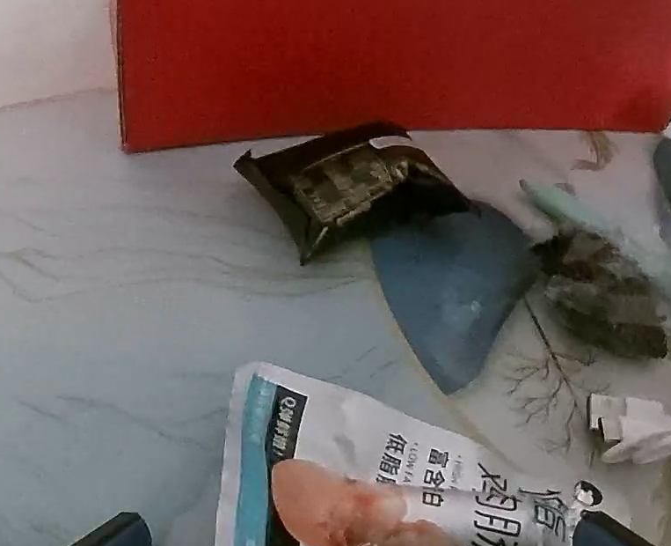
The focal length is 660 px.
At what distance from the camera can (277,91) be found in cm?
25.2

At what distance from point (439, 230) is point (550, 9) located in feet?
0.375

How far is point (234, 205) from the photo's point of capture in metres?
0.231

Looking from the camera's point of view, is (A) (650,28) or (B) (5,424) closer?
(B) (5,424)

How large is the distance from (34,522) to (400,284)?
0.441ft

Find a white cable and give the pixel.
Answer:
(662, 432)

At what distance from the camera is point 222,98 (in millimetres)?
245

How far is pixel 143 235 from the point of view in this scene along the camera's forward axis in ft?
0.706

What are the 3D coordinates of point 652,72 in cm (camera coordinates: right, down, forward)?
(15.8, -10.6, 29.5)

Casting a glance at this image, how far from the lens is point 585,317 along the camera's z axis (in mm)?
217

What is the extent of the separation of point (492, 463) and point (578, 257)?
8.0 cm

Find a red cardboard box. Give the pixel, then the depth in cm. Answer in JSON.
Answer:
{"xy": [396, 11], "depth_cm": 24.1}

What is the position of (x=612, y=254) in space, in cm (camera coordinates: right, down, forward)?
(9.5, -0.8, 21.3)

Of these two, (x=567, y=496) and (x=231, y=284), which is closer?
(x=567, y=496)

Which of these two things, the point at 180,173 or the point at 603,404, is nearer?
the point at 603,404

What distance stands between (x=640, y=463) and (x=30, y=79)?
291 mm

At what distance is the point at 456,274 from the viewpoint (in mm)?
224

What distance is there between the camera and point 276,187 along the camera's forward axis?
216mm

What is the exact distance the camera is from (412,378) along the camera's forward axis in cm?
19.2

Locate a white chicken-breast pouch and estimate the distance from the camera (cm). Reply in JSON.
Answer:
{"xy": [378, 504], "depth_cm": 14.3}

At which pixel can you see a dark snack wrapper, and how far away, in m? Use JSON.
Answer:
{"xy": [351, 182], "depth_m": 0.218}
